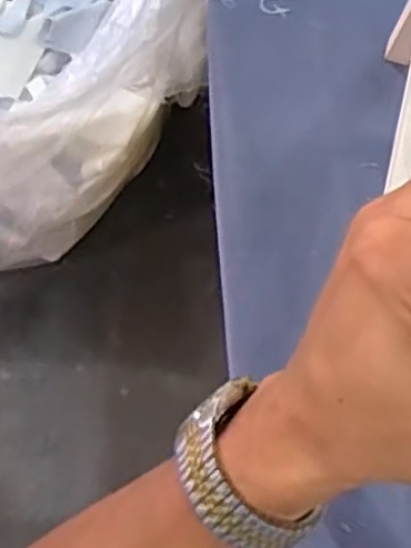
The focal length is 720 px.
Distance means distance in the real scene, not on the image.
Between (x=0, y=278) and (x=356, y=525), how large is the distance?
104.1 cm

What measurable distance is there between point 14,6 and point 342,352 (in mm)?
1184

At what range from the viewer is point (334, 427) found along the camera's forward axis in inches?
9.23

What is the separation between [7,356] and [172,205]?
472 millimetres

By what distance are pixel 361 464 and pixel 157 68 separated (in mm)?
969

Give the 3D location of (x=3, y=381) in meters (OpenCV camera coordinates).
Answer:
(-0.403, 0.207, 1.482)

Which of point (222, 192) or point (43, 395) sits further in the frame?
point (43, 395)

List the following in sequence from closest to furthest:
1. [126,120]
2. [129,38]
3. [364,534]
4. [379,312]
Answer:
[379,312] → [364,534] → [129,38] → [126,120]

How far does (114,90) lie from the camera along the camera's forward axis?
3.631 ft

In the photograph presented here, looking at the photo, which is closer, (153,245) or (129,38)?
(129,38)

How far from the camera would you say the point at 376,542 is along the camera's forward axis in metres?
0.69

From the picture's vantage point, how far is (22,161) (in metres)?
1.19

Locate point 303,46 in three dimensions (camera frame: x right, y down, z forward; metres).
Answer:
(0.121, -0.277, 0.844)

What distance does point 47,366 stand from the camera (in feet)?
4.89

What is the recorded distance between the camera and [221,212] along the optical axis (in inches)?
32.24

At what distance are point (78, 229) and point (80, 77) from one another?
0.48 m

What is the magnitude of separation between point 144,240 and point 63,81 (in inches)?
18.73

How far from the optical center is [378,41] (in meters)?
0.86

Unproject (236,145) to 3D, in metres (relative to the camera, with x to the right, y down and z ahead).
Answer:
(0.035, -0.149, 0.815)

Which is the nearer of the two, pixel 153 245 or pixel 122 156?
pixel 122 156

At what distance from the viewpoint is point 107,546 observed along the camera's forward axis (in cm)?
30.0

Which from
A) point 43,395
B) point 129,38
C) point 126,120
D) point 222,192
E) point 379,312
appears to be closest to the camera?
point 379,312

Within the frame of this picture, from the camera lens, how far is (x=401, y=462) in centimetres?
23.6
